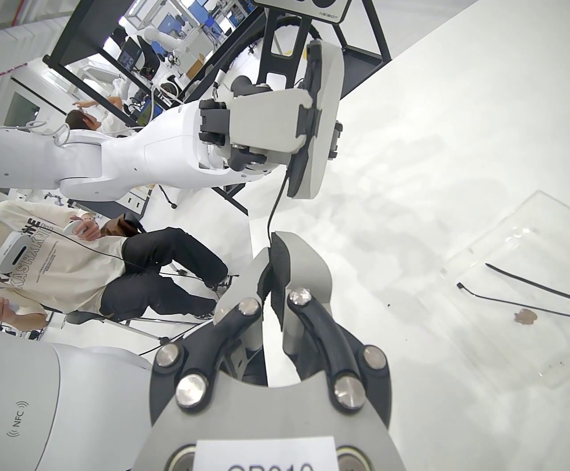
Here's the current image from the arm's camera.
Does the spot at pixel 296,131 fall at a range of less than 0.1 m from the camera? yes
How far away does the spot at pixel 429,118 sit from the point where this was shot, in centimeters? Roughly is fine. approximately 26 cm
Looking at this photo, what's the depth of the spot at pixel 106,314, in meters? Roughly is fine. approximately 0.88 m
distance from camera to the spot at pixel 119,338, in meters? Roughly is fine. approximately 1.61 m
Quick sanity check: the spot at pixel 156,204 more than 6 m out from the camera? no
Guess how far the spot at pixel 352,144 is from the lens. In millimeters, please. approximately 325 mm
